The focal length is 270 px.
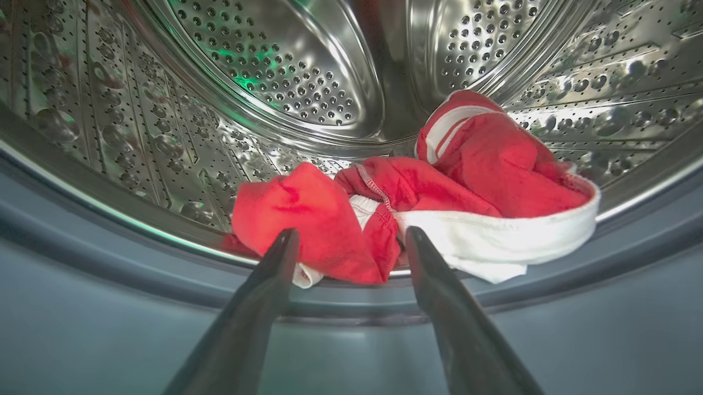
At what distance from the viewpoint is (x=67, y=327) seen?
0.106m

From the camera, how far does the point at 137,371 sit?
109 mm

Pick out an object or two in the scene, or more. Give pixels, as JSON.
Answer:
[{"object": "grey gasket", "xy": [110, 285]}, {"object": "steel drum", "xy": [308, 83]}, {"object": "clothes", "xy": [483, 180]}]

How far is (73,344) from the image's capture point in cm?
10.4

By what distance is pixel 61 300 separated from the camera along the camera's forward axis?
109mm

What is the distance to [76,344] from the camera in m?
0.105

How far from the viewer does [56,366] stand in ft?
0.316

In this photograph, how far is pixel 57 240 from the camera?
11.5 cm
